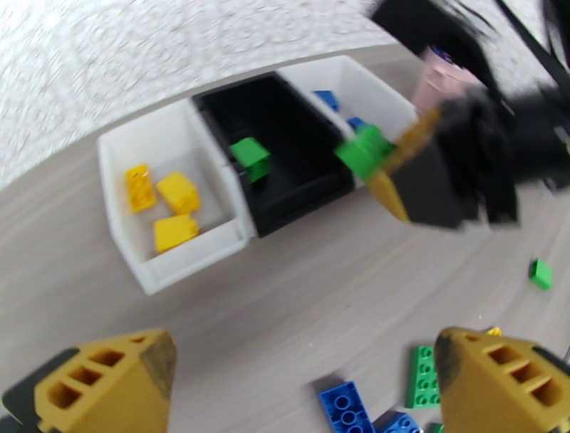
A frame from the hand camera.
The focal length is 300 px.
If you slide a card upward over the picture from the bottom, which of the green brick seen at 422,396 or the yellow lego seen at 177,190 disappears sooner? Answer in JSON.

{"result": "the green brick"}

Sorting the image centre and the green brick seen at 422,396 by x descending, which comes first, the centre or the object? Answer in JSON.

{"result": "the object"}

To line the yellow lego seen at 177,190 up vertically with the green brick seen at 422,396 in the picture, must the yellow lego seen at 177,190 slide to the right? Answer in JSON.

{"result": "yes"}

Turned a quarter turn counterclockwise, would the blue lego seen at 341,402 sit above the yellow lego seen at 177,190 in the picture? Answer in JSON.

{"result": "yes"}

